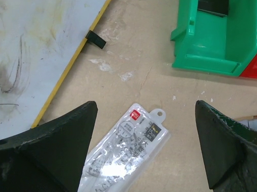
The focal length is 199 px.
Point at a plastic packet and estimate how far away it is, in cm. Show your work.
Pixel: (125, 151)
Endpoints: (104, 137), (143, 170)
Size in the image = sqrt((143 - 104)^2 + (170 - 137)^2) = 51 px
Real size ≈ 8.1 cm
Distance from the camera = focal length * real size / size in the image = 199 * 8.1 / 51 = 31.6 cm
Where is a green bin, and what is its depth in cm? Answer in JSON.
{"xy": [215, 50], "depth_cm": 36.6}
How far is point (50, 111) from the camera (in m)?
0.283
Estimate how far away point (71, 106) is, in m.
0.291
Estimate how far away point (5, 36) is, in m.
0.215
